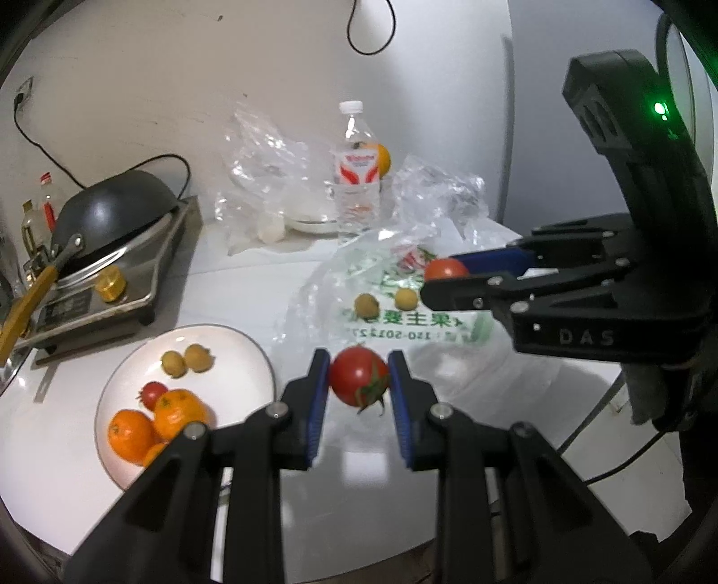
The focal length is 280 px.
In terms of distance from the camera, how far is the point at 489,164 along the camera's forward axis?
2.663 feet

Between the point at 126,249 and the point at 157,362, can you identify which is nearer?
the point at 157,362

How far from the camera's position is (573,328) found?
6.4 centimetres

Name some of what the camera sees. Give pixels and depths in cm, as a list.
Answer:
- red tomato [359, 376]: 10.5 cm

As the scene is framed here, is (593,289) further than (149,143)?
No

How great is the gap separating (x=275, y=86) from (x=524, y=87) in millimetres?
608

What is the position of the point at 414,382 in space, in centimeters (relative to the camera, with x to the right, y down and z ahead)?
(2.1, 3.4, 9.5)

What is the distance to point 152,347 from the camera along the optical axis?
215 millimetres

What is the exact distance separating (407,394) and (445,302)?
6.7cm

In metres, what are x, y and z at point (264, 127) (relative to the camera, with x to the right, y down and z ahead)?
(-0.125, -0.221, 0.313)

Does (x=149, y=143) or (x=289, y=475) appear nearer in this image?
(x=289, y=475)

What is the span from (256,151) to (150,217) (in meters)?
0.22

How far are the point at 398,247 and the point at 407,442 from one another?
0.891ft

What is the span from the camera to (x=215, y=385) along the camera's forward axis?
0.21 meters

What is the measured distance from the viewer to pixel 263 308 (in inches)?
12.35

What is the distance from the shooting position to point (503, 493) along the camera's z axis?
53 millimetres

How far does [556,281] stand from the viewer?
87 mm

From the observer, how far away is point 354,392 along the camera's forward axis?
103mm
